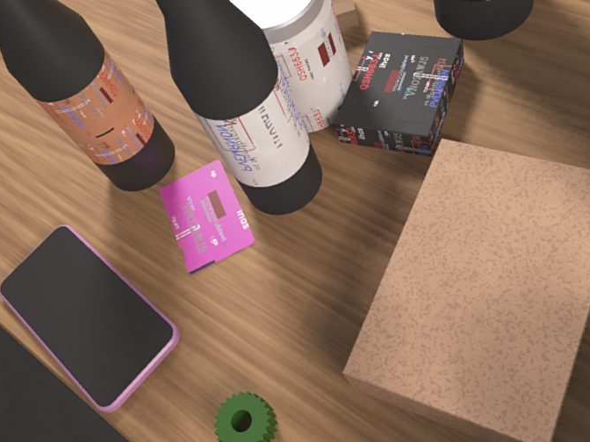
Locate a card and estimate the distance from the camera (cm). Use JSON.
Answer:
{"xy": [206, 217], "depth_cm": 50.6}

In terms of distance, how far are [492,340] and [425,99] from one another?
18.5cm

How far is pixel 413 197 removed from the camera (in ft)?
1.533

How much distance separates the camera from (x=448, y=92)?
0.484m

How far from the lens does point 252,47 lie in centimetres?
37.0

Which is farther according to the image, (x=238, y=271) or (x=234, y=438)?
(x=238, y=271)

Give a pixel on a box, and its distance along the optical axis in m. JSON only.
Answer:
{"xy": [489, 293], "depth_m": 0.382}

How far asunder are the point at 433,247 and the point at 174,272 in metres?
0.193

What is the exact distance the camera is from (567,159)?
0.450m

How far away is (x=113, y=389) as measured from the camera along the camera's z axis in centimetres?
44.7

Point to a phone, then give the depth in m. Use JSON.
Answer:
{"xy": [89, 317], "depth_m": 0.481}

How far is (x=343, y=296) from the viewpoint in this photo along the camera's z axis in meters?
0.445

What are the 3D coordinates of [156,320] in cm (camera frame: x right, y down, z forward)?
(-9.6, 6.9, 46.5)

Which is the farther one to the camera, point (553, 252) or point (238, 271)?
point (238, 271)

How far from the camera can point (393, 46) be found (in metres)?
0.506

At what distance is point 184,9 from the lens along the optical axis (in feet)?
1.111

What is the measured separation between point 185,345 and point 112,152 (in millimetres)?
153

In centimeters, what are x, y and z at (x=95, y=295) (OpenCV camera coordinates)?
(-14.6, 5.4, 48.9)

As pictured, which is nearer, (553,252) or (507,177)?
(553,252)

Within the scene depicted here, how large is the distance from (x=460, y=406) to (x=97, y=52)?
0.315 metres
